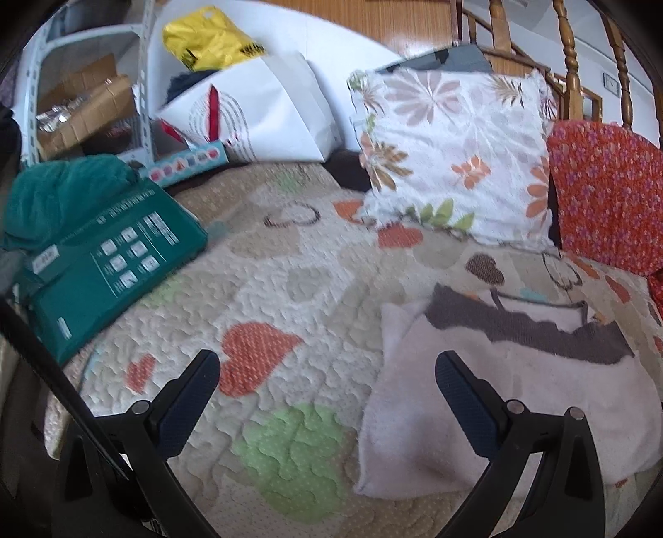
(1) How far does the spot at (508, 274) lie from the point of view of this shot? Give it in cm.
Solution: 34.1
(2) Compute the norm of the vector from the spot at (166, 194) to the spot at (345, 263). Give it in cm.
Solution: 32.8
(3) Is the spot at (295, 112) at less than 90 centimeters from the camera? (yes/no)
Solution: yes
(4) Depth of the spot at (450, 81) from the viewer? Give it in cm.
Solution: 36.3
